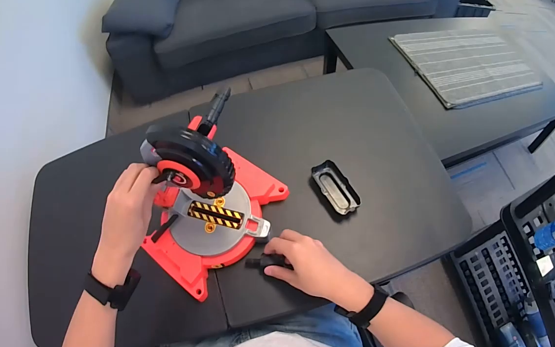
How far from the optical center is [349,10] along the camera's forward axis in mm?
1389

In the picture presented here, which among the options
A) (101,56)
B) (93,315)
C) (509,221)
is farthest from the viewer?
(101,56)

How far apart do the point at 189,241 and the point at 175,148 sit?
0.180m

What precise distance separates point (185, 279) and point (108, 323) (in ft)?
0.517

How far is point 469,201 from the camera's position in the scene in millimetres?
1152

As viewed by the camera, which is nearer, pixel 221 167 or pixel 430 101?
pixel 221 167

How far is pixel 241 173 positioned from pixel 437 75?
2.911ft

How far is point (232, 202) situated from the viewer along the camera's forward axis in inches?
19.76

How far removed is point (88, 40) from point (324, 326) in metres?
1.295

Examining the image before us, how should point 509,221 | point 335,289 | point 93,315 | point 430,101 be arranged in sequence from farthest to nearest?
point 430,101
point 509,221
point 335,289
point 93,315

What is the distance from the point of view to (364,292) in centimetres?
37.5

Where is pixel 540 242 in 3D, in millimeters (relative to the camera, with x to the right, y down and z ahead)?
(719, 191, 577)

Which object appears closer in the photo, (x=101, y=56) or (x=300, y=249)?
(x=300, y=249)

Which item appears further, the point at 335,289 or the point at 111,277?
the point at 335,289

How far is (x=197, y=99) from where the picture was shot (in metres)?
1.438

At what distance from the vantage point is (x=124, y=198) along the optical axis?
13.43 inches

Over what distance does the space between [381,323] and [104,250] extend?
0.385m

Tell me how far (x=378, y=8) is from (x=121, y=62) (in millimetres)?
1377

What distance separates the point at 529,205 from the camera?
2.090 feet

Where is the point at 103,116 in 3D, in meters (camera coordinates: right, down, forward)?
(-0.820, -0.265, 1.230)

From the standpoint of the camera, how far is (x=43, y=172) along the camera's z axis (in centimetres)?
76.8

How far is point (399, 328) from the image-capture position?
353 millimetres

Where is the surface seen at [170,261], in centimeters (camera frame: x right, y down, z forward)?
(-17.8, 14.4, 46.1)
